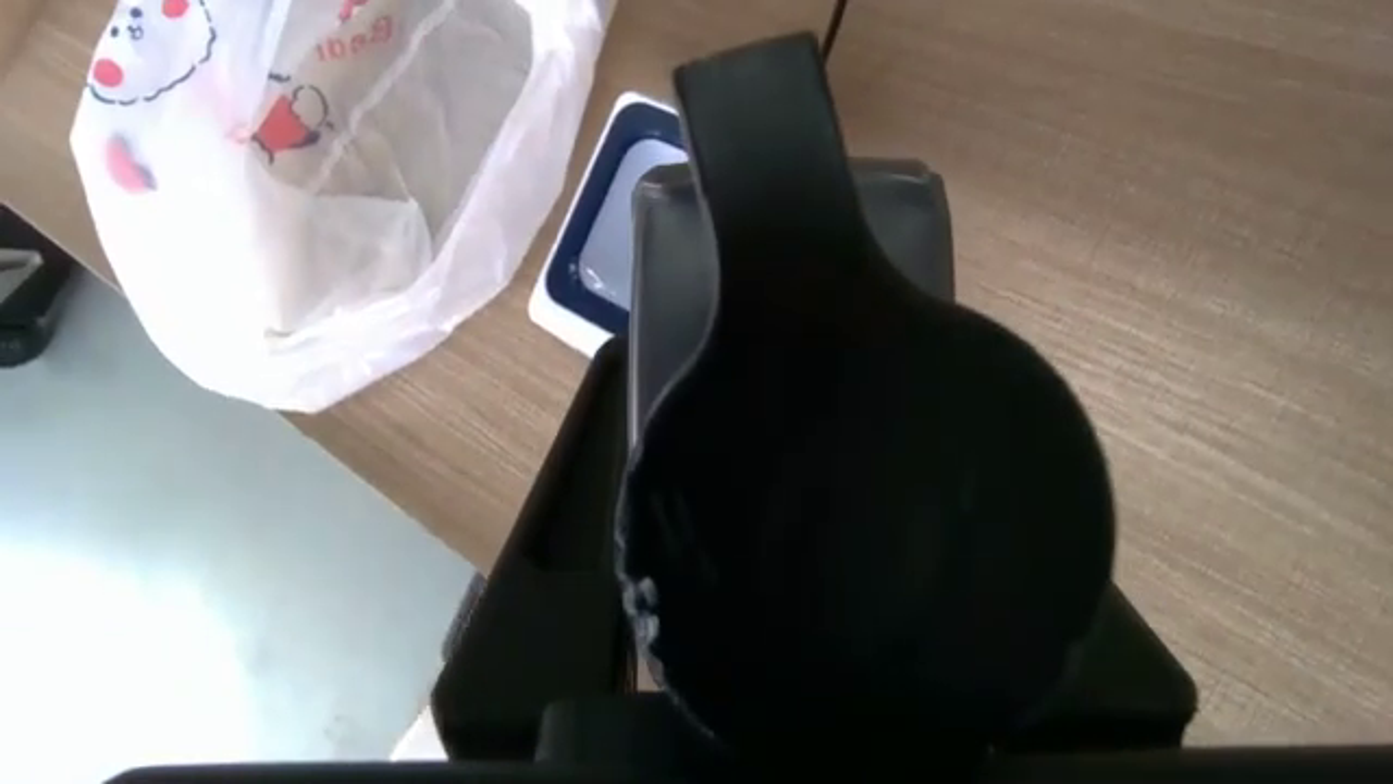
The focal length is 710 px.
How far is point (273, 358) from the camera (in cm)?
32.2
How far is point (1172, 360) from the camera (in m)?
0.275
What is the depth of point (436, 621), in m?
1.224
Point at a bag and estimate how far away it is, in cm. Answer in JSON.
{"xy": [321, 140], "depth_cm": 42.8}
